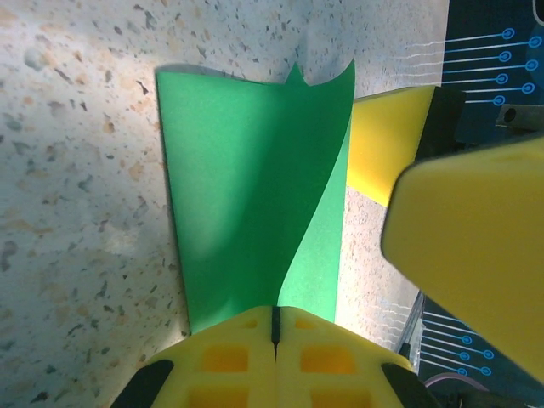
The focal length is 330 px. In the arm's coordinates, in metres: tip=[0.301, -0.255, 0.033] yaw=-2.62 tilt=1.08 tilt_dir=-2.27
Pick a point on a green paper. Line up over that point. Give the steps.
Green paper: pixel (257, 150)
Where the gripper would land: (219, 307)
Offset right in the image ≈ 0.021 m
Offset up in the image ≈ 0.048 m
Image right, in the arm's axes = (cos(yaw), sin(yaw)) = (cos(-2.62), sin(-2.62)) = (-0.867, -0.498)
Image up, in the arm's axes = (-sin(yaw), cos(yaw)) = (0.498, -0.867)
Move = offset right × image right + offset up × image up = 0.021 × (-0.867, -0.498) + 0.048 × (0.498, -0.867) = (0.006, -0.052) m
New position = tip + move = (0.301, -0.255) + (0.006, -0.052) = (0.307, -0.307) m
Distance to move = √(0.006² + (-0.052)²) = 0.052 m
Lined up before moving (within 0.02 m)? 0.052 ≥ 0.02, so no
